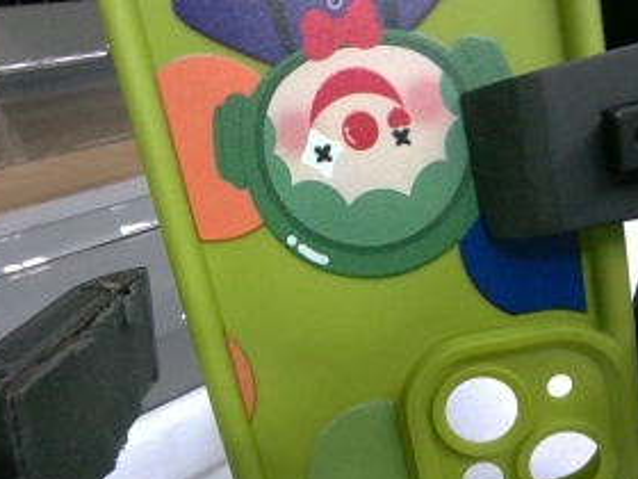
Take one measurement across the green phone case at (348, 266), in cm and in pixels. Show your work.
True size ≈ 7.4 cm
Opposite edges: (180, 285), (622, 236)
Apparent size = √((622 - 180)² + (285 - 236)²) = 445 px
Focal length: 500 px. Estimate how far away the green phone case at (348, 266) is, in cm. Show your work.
Distance = focal length · true size / apparent size = 500 · 7.4 / 445 = 8.3 cm
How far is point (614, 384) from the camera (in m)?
0.09
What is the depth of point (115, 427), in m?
0.09
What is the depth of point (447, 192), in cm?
7.4
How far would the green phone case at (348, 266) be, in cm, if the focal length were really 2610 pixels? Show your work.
Distance = focal length · true size / apparent size = 2610 · 7.4 / 445 = 43.4 cm
